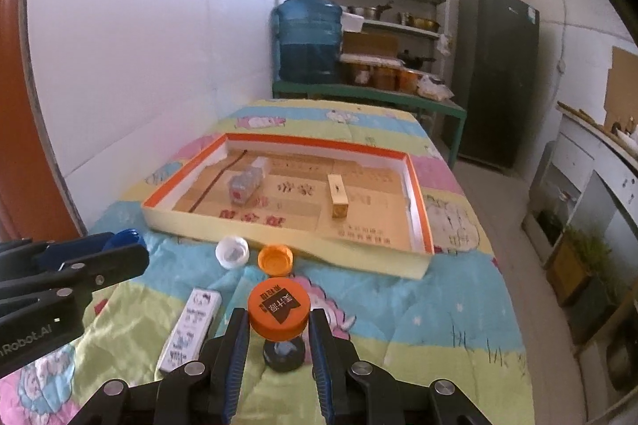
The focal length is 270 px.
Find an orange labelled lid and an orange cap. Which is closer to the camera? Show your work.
Orange labelled lid: pixel (274, 260), depth ≈ 24.5 cm
Orange cap: pixel (277, 304), depth ≈ 12.2 cm
Depths: 12.2 < 24.5
Answer: orange cap
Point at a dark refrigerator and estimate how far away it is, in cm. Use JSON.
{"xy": [490, 89], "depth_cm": 127.7}
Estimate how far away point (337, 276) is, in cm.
23.6
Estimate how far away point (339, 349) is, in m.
0.09
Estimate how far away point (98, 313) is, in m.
0.20
